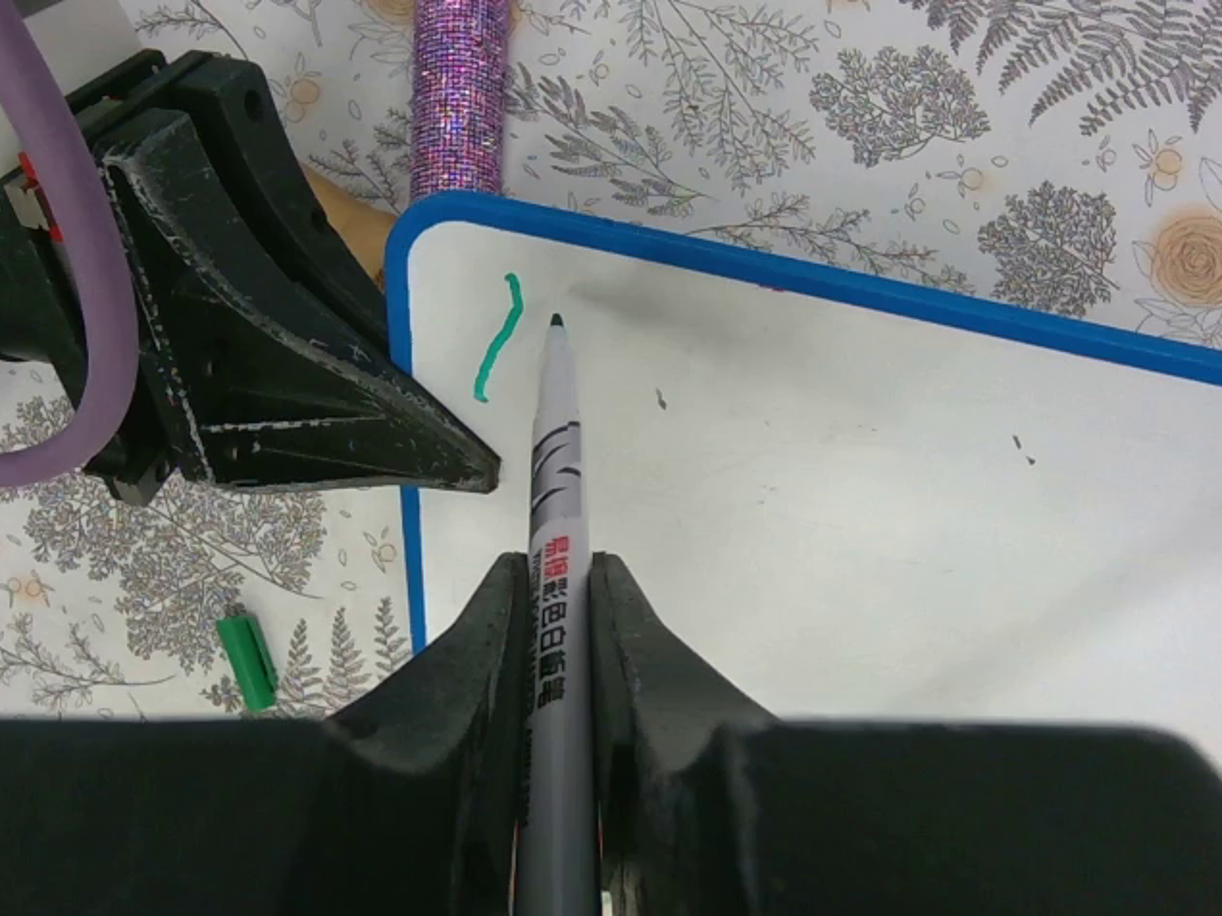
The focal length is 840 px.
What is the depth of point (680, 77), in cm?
35.8
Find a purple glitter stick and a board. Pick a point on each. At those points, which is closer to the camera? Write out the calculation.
Purple glitter stick: pixel (451, 43), depth ~ 32.8 cm
Board: pixel (967, 508), depth ~ 21.5 cm
Depths: 21.5 < 32.8
Closer: board
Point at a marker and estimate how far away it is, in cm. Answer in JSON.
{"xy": [553, 847], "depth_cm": 9.3}
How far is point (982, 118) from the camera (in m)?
0.351
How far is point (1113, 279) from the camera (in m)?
0.344
